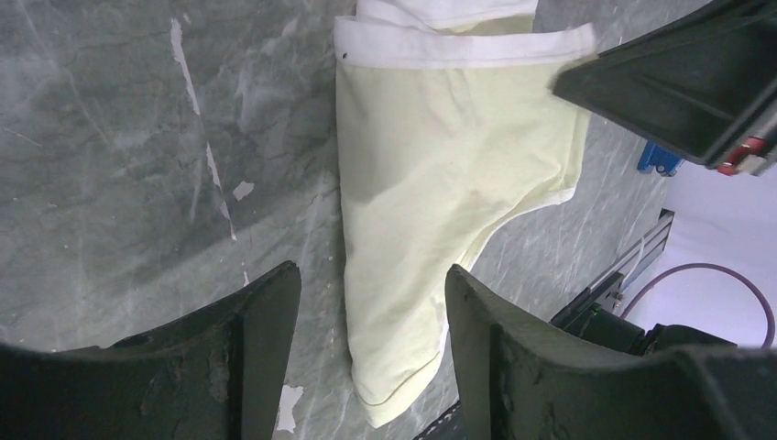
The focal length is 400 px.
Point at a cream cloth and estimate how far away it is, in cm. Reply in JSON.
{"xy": [460, 137], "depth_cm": 20.9}
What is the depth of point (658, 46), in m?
0.18
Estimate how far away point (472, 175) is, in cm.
22.6
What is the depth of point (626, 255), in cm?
54.5
